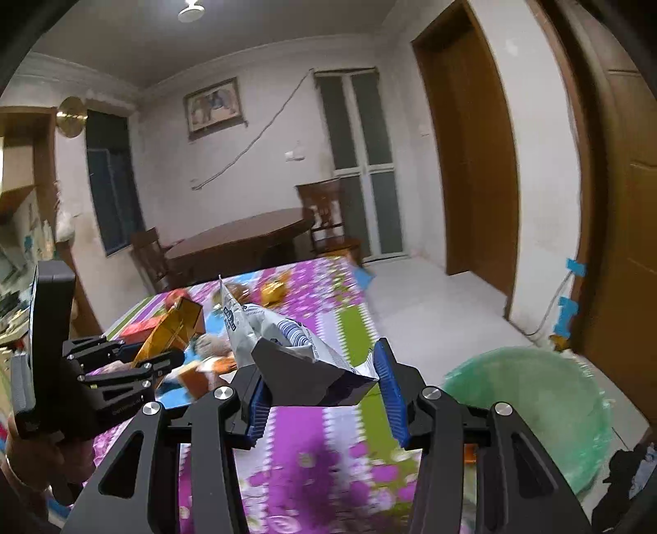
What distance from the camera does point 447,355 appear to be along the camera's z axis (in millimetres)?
1287

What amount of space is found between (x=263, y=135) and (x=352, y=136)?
91.5 centimetres

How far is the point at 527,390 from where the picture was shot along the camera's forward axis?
27.5 centimetres

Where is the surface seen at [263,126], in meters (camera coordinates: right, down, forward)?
(-0.651, -1.521, 2.107)

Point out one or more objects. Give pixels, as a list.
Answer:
- crumpled white bag [288,349]
- bin [534,411]

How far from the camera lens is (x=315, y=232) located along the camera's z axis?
2536 mm

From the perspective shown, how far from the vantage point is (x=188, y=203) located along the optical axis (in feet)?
7.488

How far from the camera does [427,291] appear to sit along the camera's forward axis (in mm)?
2005

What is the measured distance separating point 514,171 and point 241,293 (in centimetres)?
150.2

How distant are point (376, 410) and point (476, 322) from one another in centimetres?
155.9

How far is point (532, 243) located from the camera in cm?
105.8

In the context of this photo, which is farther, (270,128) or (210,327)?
(270,128)

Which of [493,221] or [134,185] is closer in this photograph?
[493,221]

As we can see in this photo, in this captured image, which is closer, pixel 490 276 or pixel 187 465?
pixel 187 465

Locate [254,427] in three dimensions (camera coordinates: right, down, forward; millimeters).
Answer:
(-23, 46, 66)

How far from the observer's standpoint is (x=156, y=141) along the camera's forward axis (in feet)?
6.406

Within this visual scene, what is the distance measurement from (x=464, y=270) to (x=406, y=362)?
53.54 inches

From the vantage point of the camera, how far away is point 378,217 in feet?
8.766
